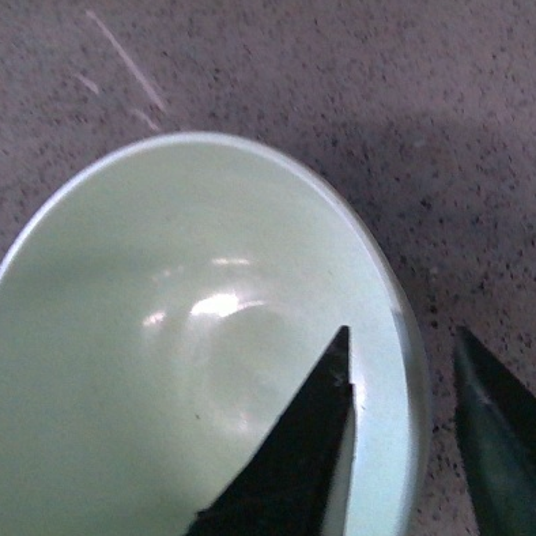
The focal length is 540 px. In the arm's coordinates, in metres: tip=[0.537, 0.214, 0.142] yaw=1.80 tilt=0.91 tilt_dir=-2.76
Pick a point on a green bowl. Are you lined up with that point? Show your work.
Green bowl: pixel (169, 299)
Where the gripper would land if lowered vertically: (415, 381)
Gap right in the image ~ -0.086 m
Gap up in the image ~ 0.027 m
Image right, in the arm's axes = (cos(yaw), sin(yaw)) = (cos(1.80), sin(1.80)) = (-0.227, 0.974)
Image up, in the arm's axes = (-sin(yaw), cos(yaw)) = (-0.974, -0.227)
Move = gap right * image right + gap up * image up = -0.086 * (-0.227, 0.974) + 0.027 * (-0.974, -0.227) = (-0.007, -0.090) m
Target = tip + move = (0.537, 0.214) + (-0.007, -0.090) = (0.530, 0.124) m
Distance to move = sqrt((-0.007)**2 + (-0.090)**2) = 0.090 m
Lined up (within 0.02 m)? 0.090 >= 0.02, so no
